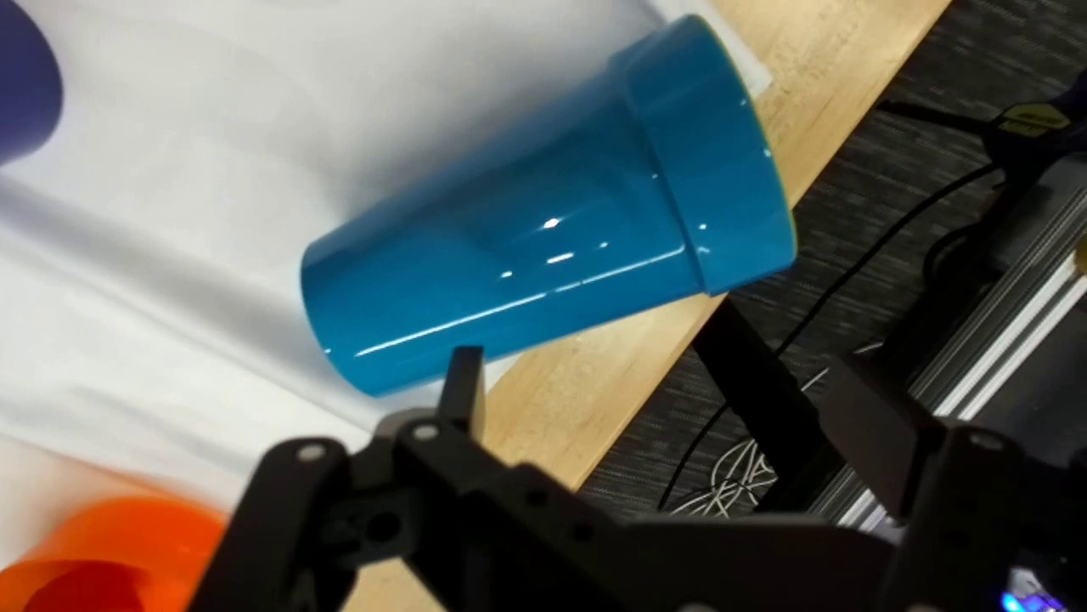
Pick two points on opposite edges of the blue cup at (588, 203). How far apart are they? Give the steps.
Real size ≈ 15.0 cm
Edges: (310, 321), (760, 131)
Size in the image = √((760 − 310)² + (321 − 131)²) = 488 px
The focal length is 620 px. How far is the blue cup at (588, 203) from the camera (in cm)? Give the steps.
Distance = focal length × real size / size in the image = 620 × 15.0 / 488 = 19.1 cm
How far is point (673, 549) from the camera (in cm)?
8.6
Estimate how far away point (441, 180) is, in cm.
21.2
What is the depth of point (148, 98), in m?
0.232
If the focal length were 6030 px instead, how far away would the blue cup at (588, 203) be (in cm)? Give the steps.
Distance = focal length × real size / size in the image = 6030 × 15.0 / 488 = 185.3 cm
